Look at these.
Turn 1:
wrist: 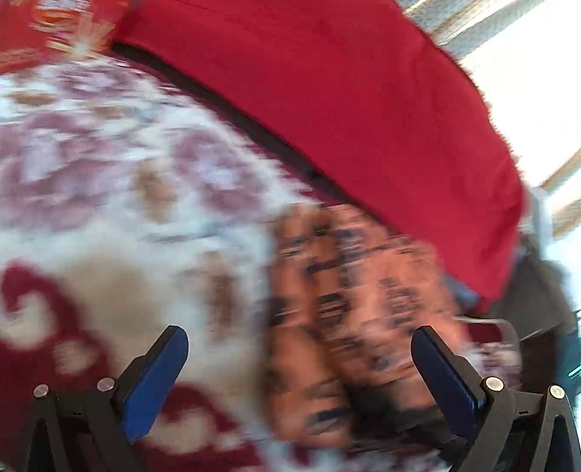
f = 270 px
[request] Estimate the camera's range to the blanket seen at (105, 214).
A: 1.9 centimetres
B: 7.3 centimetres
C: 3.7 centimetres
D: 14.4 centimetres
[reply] D
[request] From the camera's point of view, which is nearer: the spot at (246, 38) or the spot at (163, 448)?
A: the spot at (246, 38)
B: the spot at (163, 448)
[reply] B
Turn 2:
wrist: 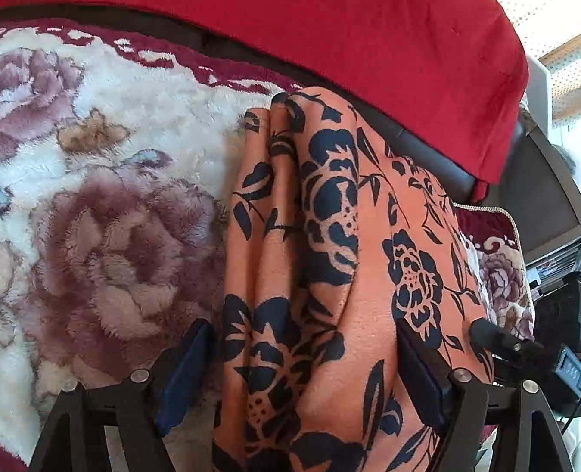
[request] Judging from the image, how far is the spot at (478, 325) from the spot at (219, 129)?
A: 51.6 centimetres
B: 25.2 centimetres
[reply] B
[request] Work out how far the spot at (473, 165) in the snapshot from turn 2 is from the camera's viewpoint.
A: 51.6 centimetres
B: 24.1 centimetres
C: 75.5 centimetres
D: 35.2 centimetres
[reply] A
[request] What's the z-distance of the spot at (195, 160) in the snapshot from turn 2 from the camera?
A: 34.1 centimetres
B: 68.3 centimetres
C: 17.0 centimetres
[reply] C
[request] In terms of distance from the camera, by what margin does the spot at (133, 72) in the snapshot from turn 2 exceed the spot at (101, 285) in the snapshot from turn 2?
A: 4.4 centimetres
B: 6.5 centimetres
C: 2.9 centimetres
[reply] B
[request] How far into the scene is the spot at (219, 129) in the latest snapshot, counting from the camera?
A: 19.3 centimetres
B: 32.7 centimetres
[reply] A
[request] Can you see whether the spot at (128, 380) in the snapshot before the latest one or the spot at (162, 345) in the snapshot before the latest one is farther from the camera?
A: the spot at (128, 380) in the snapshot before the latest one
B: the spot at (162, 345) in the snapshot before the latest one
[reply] B
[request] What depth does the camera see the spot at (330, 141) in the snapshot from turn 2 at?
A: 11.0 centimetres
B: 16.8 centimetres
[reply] A
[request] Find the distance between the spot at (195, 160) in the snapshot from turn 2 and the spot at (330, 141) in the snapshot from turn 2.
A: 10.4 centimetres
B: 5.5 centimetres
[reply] A
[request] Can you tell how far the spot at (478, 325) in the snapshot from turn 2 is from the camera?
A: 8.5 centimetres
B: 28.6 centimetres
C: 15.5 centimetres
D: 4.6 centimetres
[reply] C
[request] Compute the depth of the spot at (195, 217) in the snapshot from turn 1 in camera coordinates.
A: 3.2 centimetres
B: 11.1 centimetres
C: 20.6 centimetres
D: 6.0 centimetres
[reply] C
